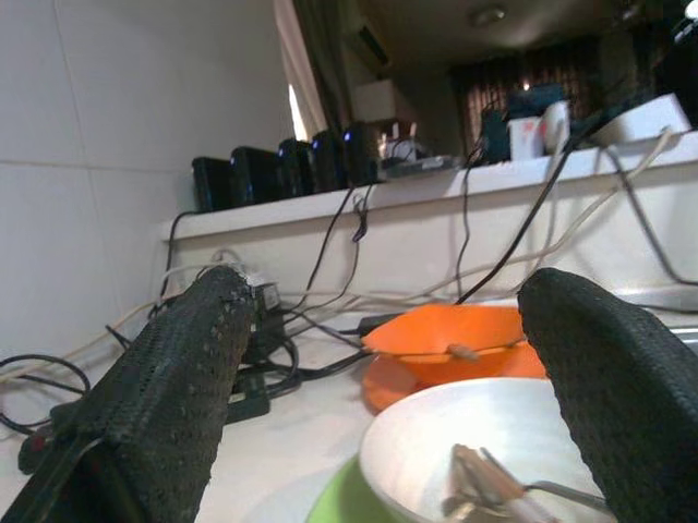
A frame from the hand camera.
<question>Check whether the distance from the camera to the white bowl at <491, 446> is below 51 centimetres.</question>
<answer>yes</answer>
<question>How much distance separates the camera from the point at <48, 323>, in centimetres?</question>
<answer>~57.0 centimetres</answer>
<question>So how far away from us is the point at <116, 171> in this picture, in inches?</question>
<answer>~27.8 inches</answer>
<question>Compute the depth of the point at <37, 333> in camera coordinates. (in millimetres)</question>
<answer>~554 millimetres</answer>
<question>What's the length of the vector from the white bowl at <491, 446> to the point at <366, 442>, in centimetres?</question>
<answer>~9.2 centimetres</answer>
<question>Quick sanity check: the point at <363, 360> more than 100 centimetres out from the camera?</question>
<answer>no</answer>
